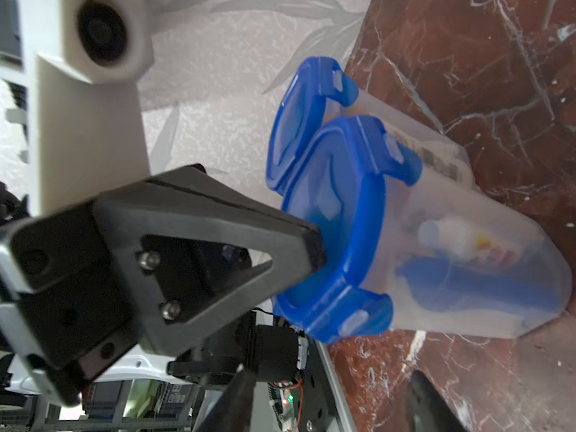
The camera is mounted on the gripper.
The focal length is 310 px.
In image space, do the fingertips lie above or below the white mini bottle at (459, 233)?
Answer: Below.
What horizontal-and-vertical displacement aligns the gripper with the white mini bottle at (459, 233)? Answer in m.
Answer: Right 0.053 metres, up 0.022 metres.
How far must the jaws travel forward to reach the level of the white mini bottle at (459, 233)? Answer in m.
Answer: 0.047 metres.
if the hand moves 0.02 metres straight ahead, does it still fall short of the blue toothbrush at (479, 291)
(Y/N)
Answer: Y.
